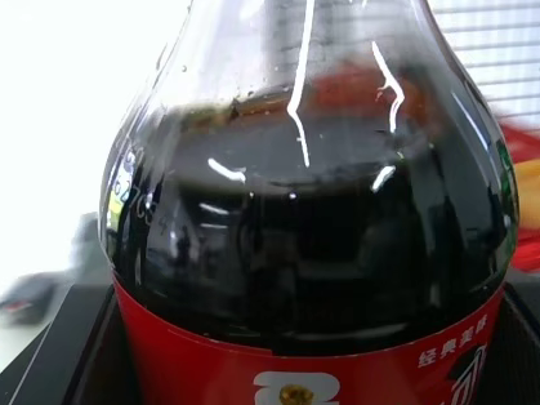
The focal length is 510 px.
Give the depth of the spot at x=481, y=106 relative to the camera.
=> About 7.2 cm
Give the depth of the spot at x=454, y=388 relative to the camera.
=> About 6.7 cm
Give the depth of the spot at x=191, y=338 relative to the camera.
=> About 6.0 cm
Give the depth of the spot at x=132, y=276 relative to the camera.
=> About 6.4 cm
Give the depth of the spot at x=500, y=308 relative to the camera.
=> About 7.7 cm
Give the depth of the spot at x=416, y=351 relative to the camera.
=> About 6.0 cm
